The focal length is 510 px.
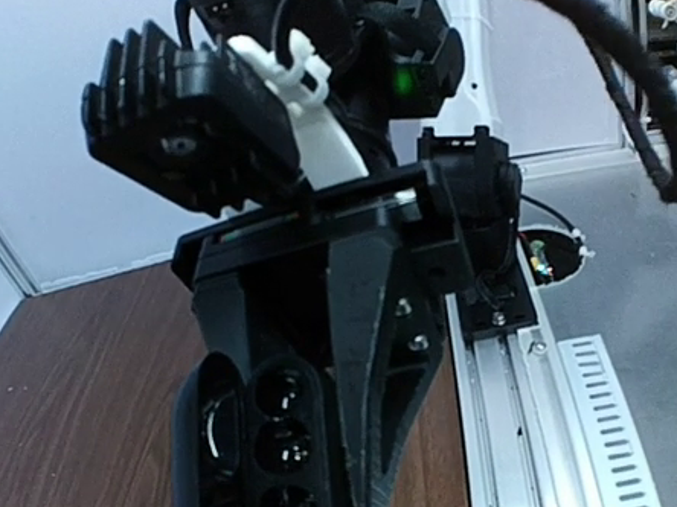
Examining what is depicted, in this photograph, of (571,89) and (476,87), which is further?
(571,89)

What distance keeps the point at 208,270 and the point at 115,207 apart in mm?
660

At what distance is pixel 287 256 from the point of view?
15.6 centimetres

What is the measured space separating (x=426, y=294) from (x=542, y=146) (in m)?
0.568

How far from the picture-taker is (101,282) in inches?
28.89

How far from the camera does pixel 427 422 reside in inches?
14.94

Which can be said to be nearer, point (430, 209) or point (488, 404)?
point (430, 209)

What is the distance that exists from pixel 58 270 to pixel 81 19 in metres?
0.446

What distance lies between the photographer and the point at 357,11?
219 mm

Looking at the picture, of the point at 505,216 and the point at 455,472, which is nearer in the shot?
the point at 455,472

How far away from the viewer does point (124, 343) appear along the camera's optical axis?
1.923 ft

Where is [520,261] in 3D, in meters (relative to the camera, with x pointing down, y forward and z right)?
(0.006, 0.495, 0.183)

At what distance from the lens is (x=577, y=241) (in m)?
0.490

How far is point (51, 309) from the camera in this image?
721 mm

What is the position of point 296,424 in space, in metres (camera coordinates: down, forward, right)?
(0.043, 0.125, -0.011)

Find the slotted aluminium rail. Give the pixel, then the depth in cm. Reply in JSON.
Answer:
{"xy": [548, 427], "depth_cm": 34.0}

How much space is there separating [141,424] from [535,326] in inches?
15.25

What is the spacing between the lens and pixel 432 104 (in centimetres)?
25.5
